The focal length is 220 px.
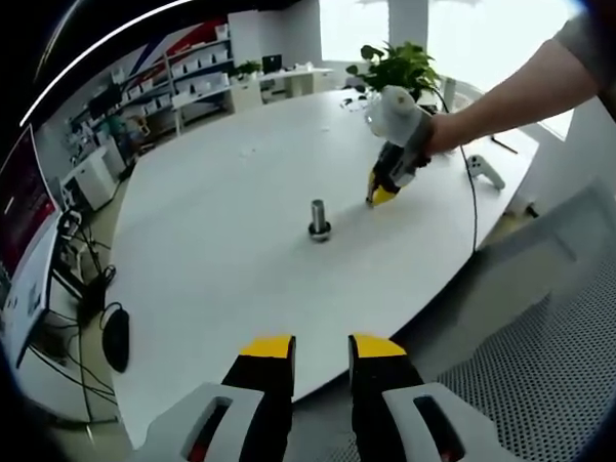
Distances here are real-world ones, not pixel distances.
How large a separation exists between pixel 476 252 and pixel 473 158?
0.316m

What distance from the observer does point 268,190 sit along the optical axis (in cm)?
45.8

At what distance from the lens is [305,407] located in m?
0.186

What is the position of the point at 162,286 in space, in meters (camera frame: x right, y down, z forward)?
(-0.257, 0.093, 0.310)

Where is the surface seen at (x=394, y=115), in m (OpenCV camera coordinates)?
(0.106, -0.147, 0.231)

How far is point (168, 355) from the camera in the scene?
0.744ft

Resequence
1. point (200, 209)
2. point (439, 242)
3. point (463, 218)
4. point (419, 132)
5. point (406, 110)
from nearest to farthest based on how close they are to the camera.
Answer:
point (406, 110) → point (419, 132) → point (439, 242) → point (463, 218) → point (200, 209)

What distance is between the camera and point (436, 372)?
187 millimetres

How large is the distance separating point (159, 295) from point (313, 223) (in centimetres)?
29.4

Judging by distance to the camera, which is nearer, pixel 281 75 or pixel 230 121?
pixel 230 121

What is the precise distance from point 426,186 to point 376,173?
15.8cm

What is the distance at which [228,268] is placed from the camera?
326 millimetres

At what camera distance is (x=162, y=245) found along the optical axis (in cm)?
37.8

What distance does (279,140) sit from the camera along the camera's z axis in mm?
642

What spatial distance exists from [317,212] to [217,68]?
5260mm

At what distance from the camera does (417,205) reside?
388mm

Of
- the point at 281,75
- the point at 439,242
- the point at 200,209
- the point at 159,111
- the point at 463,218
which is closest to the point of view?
the point at 439,242

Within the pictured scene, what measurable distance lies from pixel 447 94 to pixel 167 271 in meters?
1.387

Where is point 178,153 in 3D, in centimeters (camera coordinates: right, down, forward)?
(-52.0, -31.5, 72.1)

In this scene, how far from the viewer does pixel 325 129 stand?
2.226 feet

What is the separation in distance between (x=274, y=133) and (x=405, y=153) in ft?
1.754

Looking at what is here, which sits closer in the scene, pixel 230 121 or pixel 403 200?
pixel 403 200

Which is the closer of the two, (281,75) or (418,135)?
(418,135)
